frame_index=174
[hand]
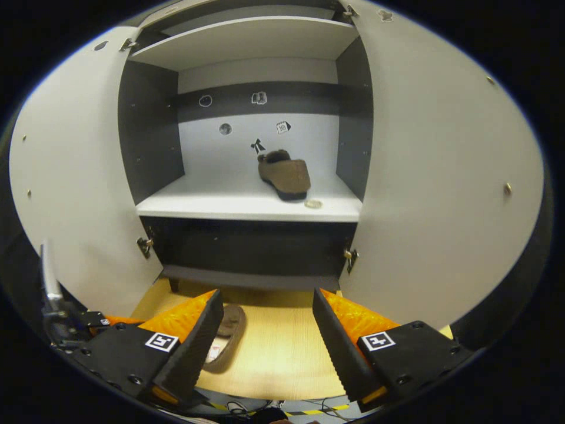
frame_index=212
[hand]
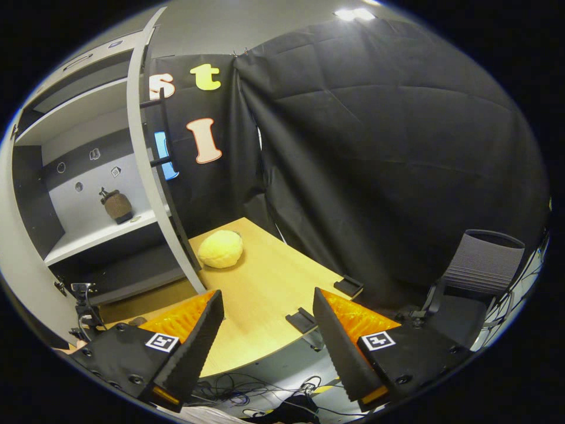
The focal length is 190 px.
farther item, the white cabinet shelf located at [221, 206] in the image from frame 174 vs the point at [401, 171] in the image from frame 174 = The white cabinet shelf located at [221, 206] in the image from frame 174
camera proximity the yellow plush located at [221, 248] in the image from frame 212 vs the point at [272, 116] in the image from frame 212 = The yellow plush located at [221, 248] in the image from frame 212
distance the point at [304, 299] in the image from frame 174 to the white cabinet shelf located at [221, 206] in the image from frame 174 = 37.0 cm
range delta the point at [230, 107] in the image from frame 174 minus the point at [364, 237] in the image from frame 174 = 16.9 cm
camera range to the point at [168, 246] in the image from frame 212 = 58.6 cm
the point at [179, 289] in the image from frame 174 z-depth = 47.3 cm
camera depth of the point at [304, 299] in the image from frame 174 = 47.9 cm
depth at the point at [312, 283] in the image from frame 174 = 40.0 cm
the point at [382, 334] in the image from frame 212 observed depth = 6.4 cm
